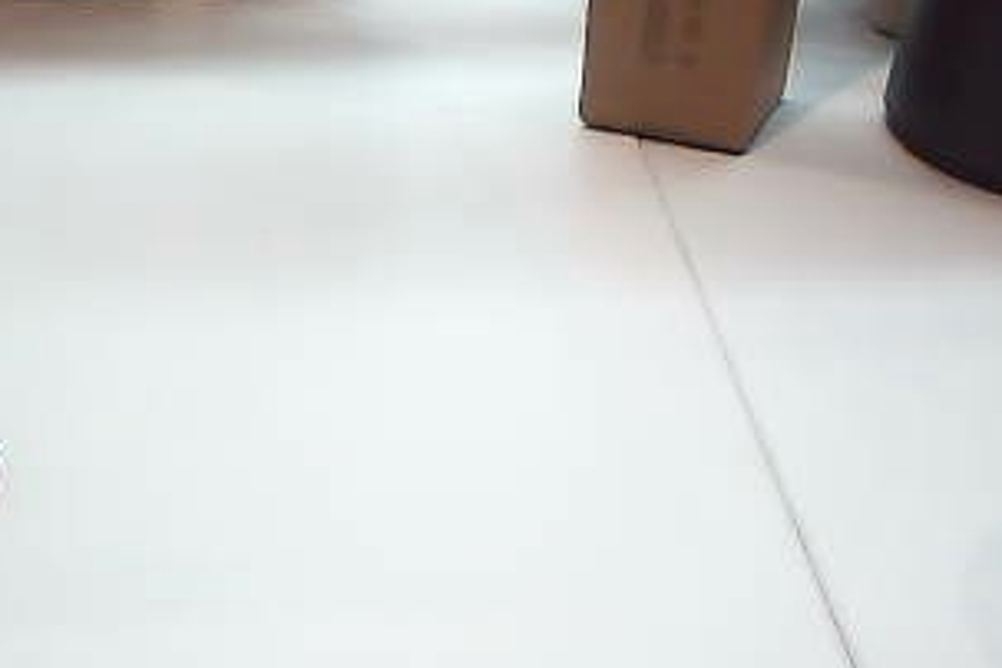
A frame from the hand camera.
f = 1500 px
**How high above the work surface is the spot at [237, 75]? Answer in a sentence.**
Its height is 0.0 centimeters.

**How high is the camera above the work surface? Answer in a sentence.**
It's 22.4 centimeters up.

